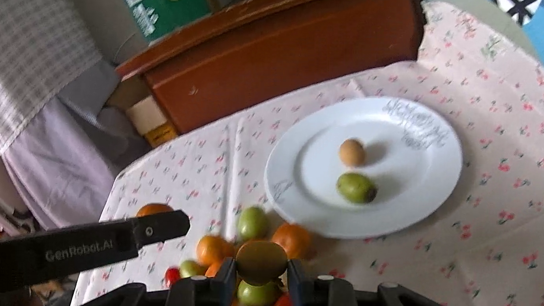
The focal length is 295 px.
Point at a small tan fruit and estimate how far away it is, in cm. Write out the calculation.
Position in the image: (352, 153)
Edge pixels: (338, 155), (364, 150)
Span in the image = √((364 - 338)² + (155 - 150)²) = 26 px
True span ≈ 2.6 cm
Distance = focal length × true span / span in the image = 295 × 2.6 / 26 = 29.5 cm
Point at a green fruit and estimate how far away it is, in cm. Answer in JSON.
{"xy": [356, 188], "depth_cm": 23.7}
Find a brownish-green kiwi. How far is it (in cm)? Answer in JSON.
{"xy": [261, 261], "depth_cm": 14.0}
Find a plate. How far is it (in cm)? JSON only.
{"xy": [414, 191], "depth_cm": 23.4}
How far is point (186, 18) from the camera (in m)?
0.345
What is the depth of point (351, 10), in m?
0.341
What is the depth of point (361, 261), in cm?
21.8
